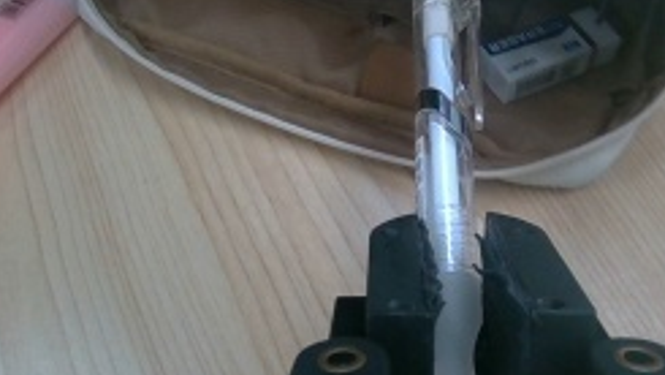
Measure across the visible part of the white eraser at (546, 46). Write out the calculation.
Actual size ≈ 2.0 cm
Endpoints: (538, 23), (559, 79)
Apparent size = √((559 − 538)² + (79 − 23)²) = 60 px
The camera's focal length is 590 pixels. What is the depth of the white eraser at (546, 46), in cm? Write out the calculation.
Depth = focal length × actual size / apparent size = 590 × 2.0 / 60 = 19.7 cm
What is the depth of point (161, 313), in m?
0.171
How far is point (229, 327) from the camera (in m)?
0.167
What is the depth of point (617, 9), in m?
0.197
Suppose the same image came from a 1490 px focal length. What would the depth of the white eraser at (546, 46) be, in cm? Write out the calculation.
Depth = focal length × actual size / apparent size = 1490 × 2.0 / 60 = 49.7 cm
